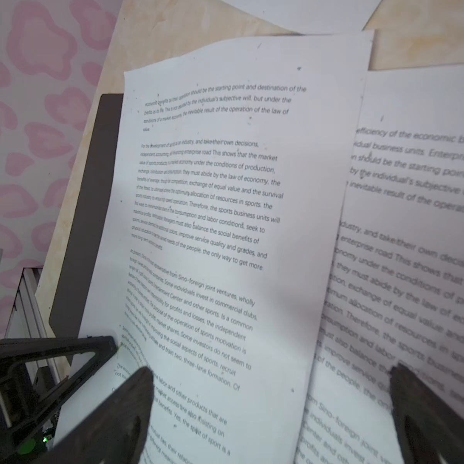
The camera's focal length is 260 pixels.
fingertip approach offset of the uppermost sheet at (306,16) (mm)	141
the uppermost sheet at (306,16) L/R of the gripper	right
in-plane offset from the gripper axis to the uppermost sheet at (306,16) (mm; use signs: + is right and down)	26, -128
